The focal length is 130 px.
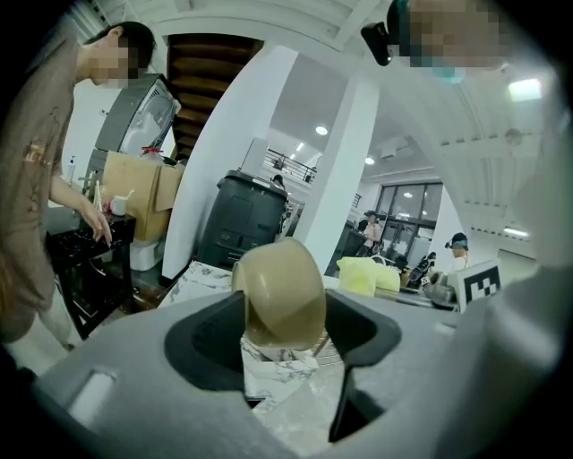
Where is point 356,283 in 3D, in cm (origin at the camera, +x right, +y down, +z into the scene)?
(8.8, 7.0, 15.1)

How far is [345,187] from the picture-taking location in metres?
0.73

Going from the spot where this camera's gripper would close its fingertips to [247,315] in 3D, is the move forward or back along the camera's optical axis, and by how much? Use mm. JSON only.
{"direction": "back", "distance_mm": 26}

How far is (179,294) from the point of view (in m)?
0.35

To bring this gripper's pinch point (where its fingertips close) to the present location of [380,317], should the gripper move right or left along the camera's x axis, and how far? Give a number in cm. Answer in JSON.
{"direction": "right", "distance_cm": 3.6}

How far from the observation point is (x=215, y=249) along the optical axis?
93.5 centimetres

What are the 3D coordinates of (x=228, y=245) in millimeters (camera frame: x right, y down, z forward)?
(-428, 131, 959)

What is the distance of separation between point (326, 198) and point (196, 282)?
2.443 ft

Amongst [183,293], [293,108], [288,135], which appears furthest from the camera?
[288,135]

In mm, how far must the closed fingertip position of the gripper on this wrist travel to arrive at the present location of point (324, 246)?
693

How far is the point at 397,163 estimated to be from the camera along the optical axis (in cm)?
424.8

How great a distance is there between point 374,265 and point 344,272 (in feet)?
0.14

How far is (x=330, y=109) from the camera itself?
12.071ft

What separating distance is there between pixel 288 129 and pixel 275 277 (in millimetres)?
6197

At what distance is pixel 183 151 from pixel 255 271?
123.79 inches

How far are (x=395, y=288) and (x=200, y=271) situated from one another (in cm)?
67.1

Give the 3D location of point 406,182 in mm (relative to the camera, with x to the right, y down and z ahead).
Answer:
(4994, -1874, 4345)

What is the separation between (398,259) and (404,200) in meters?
2.56

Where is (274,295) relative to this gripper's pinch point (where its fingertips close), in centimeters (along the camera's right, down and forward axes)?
(-1.6, -0.9, -2.6)

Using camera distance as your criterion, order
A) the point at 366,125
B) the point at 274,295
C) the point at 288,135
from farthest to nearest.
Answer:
the point at 288,135, the point at 366,125, the point at 274,295

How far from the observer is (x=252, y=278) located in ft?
0.29

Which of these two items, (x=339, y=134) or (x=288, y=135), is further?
(x=288, y=135)

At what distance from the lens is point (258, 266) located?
0.299 ft

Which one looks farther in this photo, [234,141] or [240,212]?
[234,141]

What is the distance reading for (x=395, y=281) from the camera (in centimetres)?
14.3

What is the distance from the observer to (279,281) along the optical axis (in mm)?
87

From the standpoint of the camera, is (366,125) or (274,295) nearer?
(274,295)
